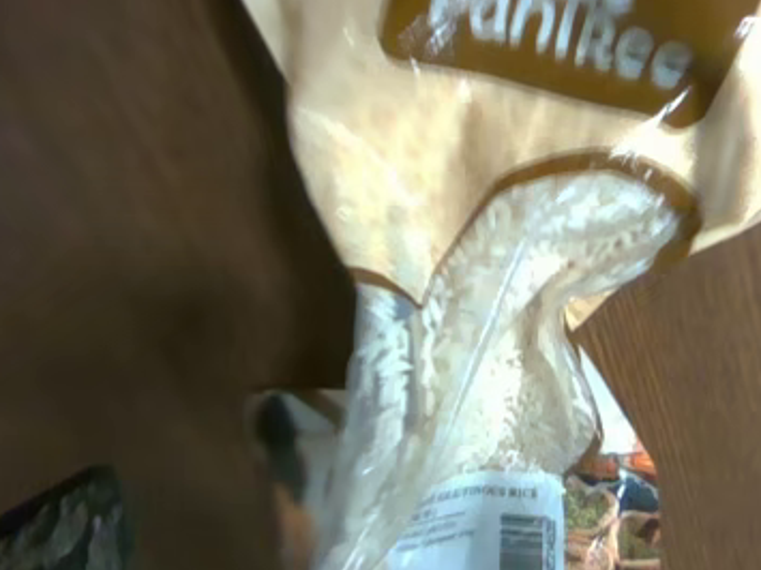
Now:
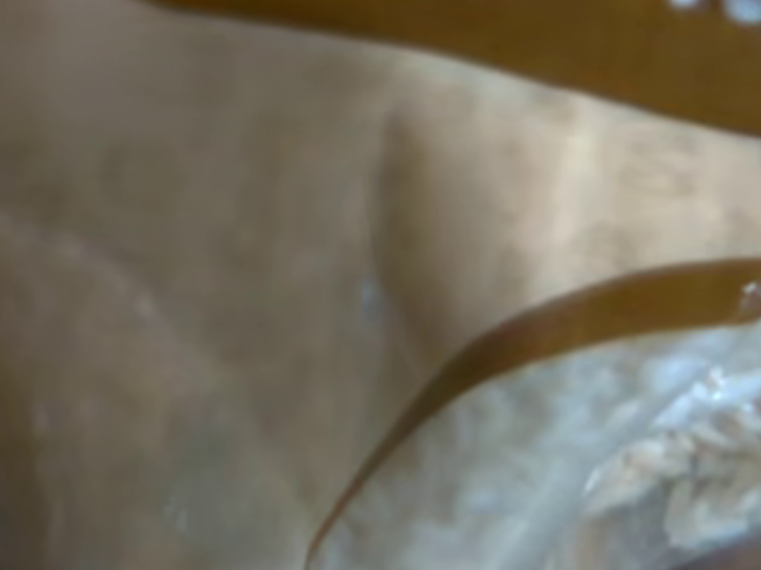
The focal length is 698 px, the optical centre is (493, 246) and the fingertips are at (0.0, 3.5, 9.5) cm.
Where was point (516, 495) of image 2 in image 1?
[513, 251]
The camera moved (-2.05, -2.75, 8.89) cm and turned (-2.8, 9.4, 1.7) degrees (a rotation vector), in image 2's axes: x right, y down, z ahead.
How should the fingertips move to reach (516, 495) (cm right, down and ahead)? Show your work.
Same point in image 1: (513, 251)
Lens distortion: small
Corrected for the turn = (513, 251) rotated by (2.8, -9.4, -1.7) degrees = (397, 218)
Shift in y = 218 - 495 = -277 px
Pixels from centre = 218 - 246 = -28 px
Depth = (focal length * move down - pixels from centre * move ahead) / shift = (698 * (-2.75) - (-28) * 8.89) / (-277) = (-1919.5 - (-248.92)) / (-277) = -1670.58 / (-277) = 6.0 cm
Right of the camera = (x - centre x) * depth / focal length = (516 - 493) * 6.0 / 698 = 0.2 cm
Down from the camera = (y - centre y) * depth / focal length = (495 - 246) * 6.0 / 698 = 2.1 cm
Offset = (right, down, depth) - fingertips = (0.2, 2.1, 6.0) - (0.0, 3.5, 9.5) = (0.2, -1.4, -3.5) cm
Is that point where the fingertips would close? no
